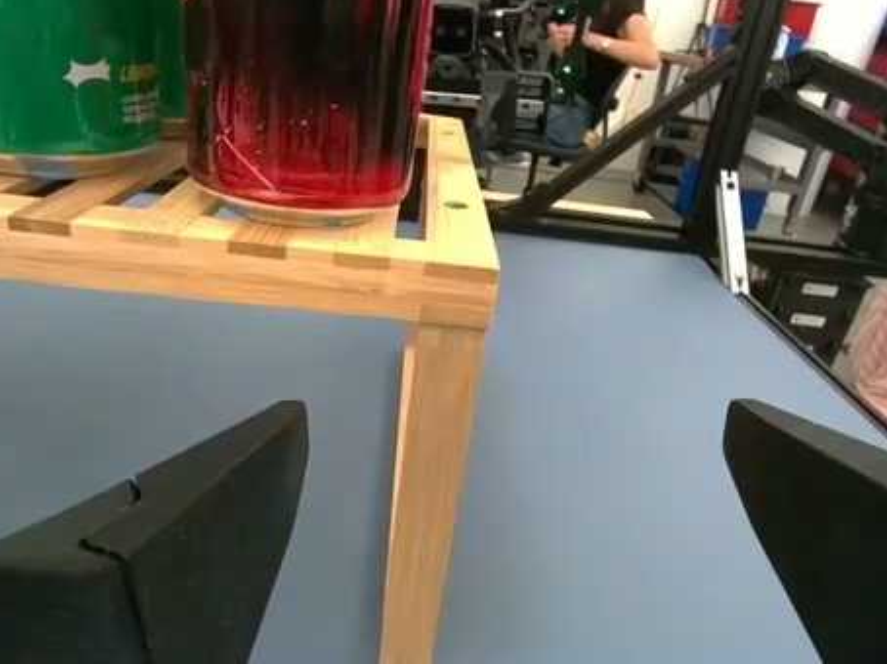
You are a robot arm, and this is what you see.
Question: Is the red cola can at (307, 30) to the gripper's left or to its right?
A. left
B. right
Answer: A

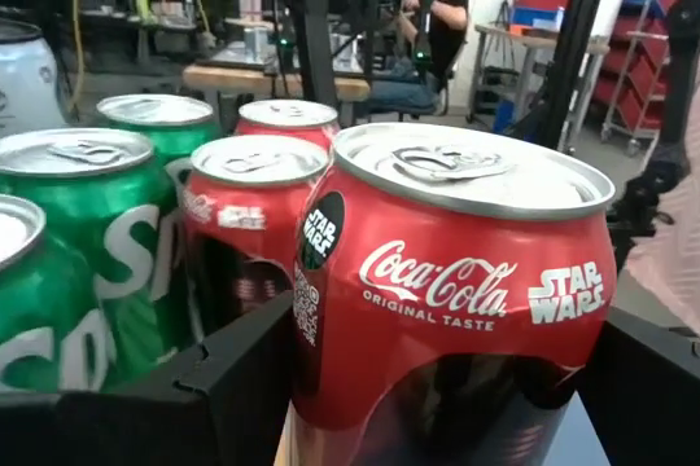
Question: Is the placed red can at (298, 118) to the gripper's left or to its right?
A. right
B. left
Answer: B

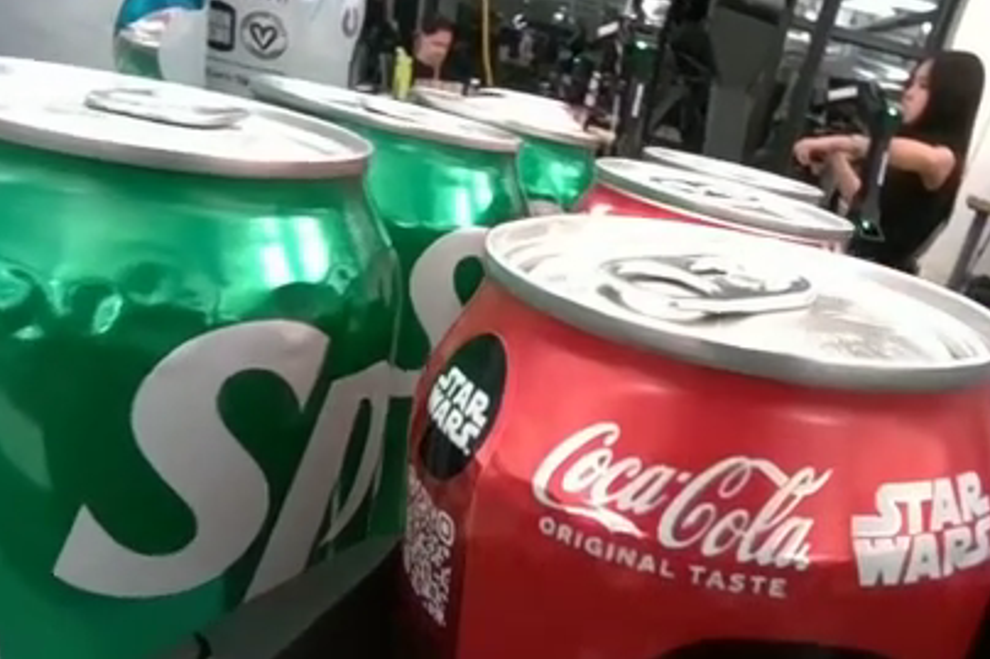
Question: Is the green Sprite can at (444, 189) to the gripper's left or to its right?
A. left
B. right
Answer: A

